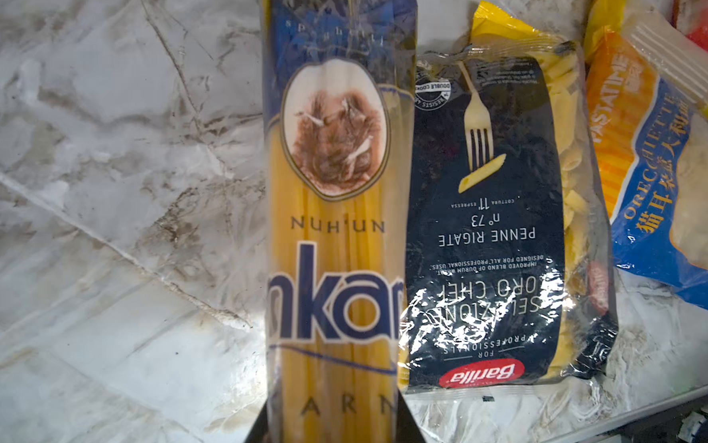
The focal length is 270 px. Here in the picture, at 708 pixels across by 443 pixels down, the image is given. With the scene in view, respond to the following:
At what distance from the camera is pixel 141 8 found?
20.2 cm

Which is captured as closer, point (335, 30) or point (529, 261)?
point (335, 30)

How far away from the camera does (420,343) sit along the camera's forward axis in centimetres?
18.3

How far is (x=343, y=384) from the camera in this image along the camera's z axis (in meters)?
0.059

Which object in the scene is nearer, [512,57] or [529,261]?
[529,261]

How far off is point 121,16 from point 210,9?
6.2 cm

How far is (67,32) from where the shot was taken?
0.189 meters

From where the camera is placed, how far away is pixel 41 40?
0.184m

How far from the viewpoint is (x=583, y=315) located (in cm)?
20.1

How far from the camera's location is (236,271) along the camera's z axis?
8.21 inches

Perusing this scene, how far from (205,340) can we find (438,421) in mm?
222

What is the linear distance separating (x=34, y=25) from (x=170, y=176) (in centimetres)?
12.6

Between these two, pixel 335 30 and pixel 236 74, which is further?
pixel 236 74

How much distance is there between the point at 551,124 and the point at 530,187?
45mm

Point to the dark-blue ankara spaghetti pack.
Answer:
[335,245]

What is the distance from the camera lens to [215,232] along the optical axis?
0.676 feet

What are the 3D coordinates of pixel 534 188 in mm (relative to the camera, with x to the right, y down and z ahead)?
(121, -20, 191)

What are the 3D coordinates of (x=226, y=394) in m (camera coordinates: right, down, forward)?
(-0.102, 0.129, 0.201)
